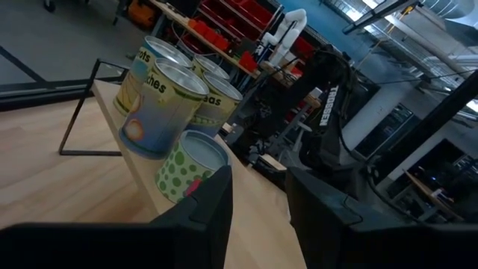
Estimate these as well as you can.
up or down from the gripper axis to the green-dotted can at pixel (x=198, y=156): down
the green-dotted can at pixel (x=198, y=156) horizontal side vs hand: left
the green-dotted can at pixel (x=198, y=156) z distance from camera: 248 mm
